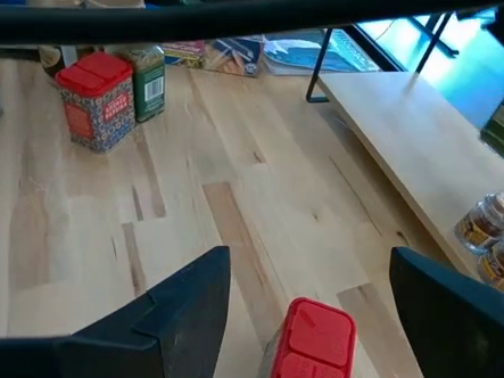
Determine how far the end effector tips are from the red tin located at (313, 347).
Something like 14.3 cm.
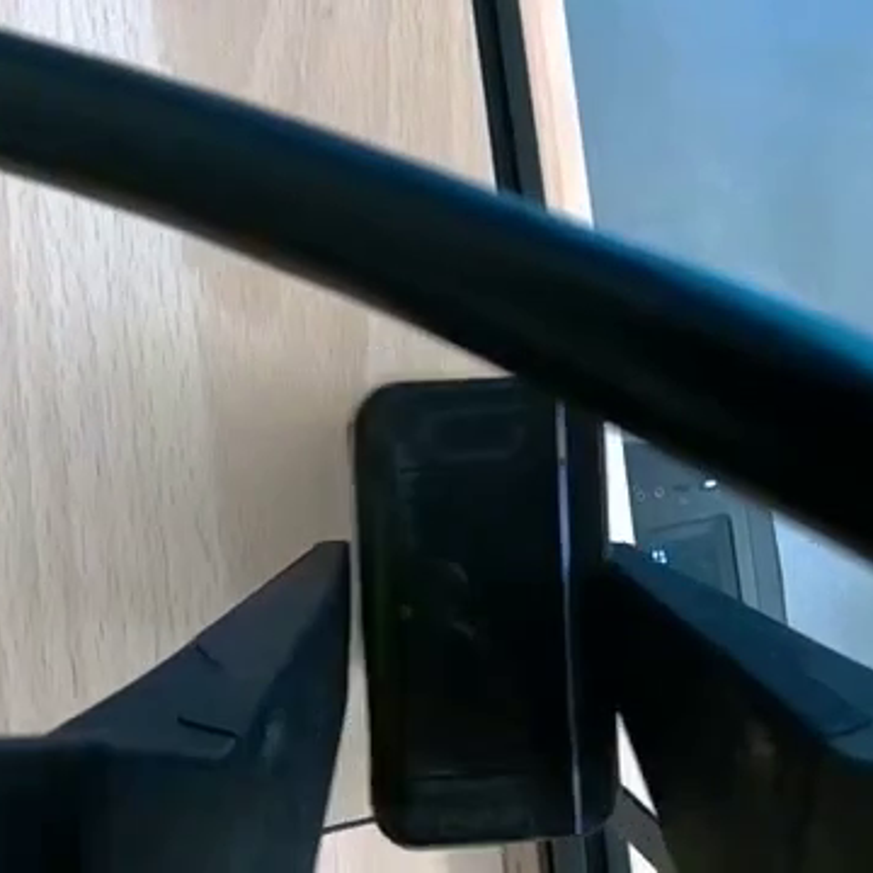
Determine how far the end effector tips are from the dark green spice tin located at (461, 605).
Something like 1.7 cm.
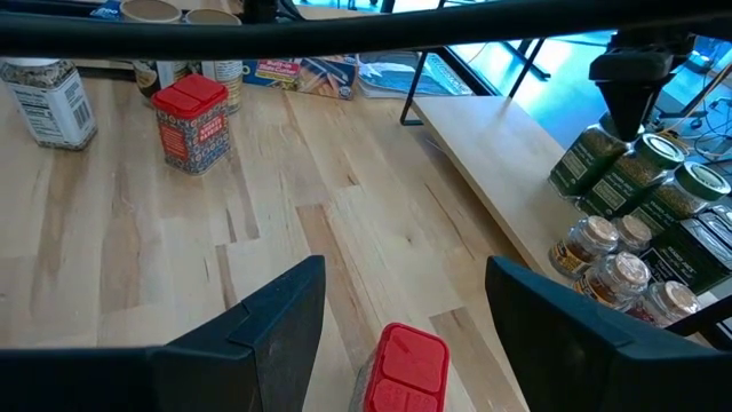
Determine how far the end effector tips are from the red tin located at (406, 366).
Something like 14.9 cm.
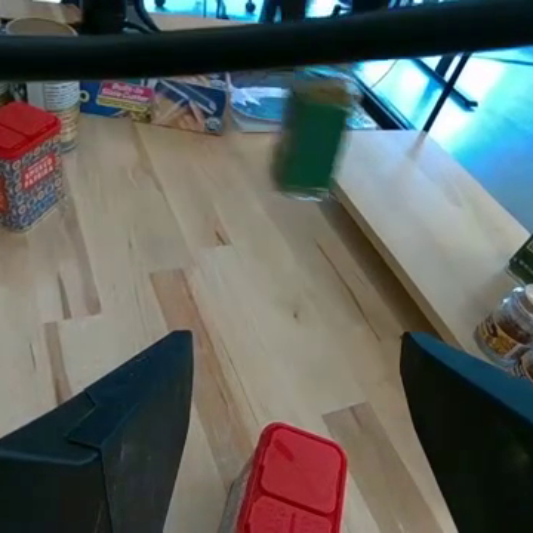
Determine how far the end effector tips are from the red tin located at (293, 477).
Something like 15.0 cm.
